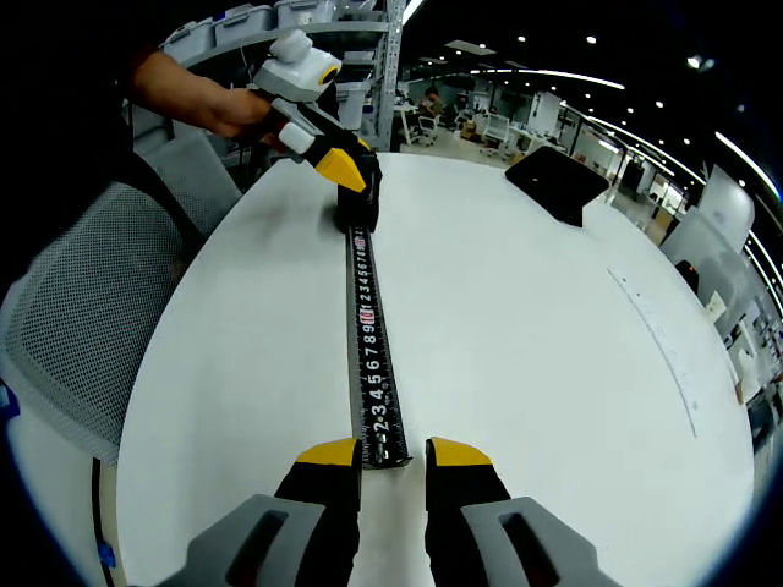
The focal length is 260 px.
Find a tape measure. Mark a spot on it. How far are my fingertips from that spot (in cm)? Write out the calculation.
Where the fingertips would meet: at (403, 429), depth ≈ 12.5 cm
Tape measure: at (384, 449), depth ≈ 11.9 cm
Forward = object depth − fingertip depth = 11.9 − 12.5 = -0.6 cm
Right of the fingertips ≈ -1.0 cm
Down from the fingertips ≈ 0.9 cm
Total distance = √(forward² + right² + down²) = √((-0.6)² + (-1.0)² + 0.9²) = 1.5 cm
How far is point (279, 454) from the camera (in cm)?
12.0
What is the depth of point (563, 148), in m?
3.392
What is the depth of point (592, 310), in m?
0.236
